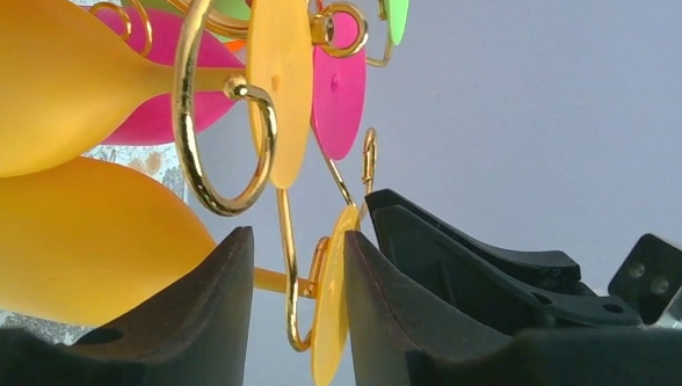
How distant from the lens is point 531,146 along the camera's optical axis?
2.154 ft

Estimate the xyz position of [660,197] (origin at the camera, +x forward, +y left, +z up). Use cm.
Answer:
(62.1, -38.3, -0.5)

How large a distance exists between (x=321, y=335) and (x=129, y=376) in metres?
0.14

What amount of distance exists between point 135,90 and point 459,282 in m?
0.16

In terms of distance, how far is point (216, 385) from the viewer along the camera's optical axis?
0.09 metres

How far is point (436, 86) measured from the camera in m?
0.68

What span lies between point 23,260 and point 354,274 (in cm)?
16.3

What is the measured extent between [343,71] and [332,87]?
0.052 feet

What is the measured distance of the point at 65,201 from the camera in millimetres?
210

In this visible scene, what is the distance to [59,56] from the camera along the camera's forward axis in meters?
0.17

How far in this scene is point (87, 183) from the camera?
0.711ft

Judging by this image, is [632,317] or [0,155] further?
[632,317]

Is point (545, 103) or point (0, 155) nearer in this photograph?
point (0, 155)

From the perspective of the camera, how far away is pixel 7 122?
0.554 feet

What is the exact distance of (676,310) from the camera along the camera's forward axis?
0.25 metres

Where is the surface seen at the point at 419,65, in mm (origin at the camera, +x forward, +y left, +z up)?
(681, -106, 174)

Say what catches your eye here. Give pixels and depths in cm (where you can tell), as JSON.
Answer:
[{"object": "yellow wine glass", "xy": [327, 310]}, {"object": "gold hook", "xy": [295, 286], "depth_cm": 17.8}]

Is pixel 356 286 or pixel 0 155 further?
pixel 0 155
